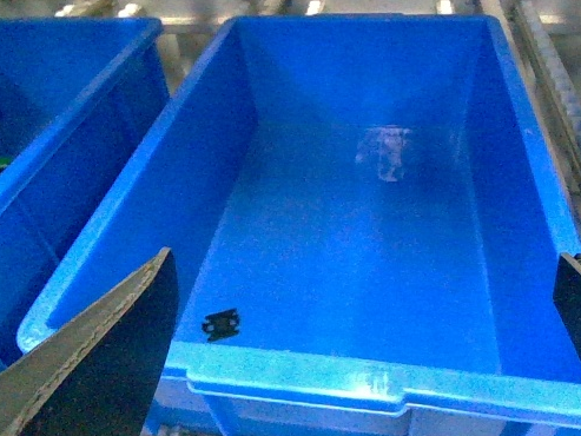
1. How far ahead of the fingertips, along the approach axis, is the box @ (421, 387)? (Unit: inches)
3.0 inches
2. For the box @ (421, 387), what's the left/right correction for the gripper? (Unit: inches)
1.6 inches to the right
